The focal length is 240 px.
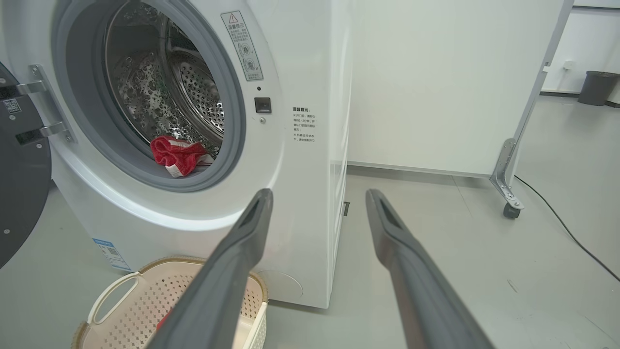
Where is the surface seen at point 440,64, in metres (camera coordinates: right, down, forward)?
(0.399, -0.331, 0.716)

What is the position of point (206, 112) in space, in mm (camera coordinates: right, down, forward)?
(-290, -171, 671)

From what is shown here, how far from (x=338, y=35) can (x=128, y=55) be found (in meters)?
0.480

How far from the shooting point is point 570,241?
0.668 meters

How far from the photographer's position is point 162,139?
453mm

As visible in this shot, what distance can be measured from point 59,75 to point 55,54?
3.3cm

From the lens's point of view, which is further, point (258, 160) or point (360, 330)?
point (360, 330)

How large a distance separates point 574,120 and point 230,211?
2358mm

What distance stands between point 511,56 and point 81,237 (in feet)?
4.600

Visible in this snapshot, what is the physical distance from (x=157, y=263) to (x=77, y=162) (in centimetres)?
23.9

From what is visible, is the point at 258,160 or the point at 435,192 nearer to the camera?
the point at 258,160

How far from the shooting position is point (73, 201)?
0.470 metres

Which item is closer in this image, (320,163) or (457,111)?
(320,163)

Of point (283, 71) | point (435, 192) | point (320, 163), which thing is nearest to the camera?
point (283, 71)

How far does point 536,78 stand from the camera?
0.673 metres

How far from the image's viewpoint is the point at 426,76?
0.742 meters

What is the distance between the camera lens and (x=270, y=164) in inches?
13.74

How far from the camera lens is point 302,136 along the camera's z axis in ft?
0.987

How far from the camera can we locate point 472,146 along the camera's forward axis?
0.828 m

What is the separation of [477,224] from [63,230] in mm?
1336

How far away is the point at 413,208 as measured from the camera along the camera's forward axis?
2.681 feet

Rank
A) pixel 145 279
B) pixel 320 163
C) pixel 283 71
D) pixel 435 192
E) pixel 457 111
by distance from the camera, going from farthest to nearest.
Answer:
pixel 435 192 → pixel 457 111 → pixel 145 279 → pixel 320 163 → pixel 283 71

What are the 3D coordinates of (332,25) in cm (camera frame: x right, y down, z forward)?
(2.4, -14.8, 23.7)
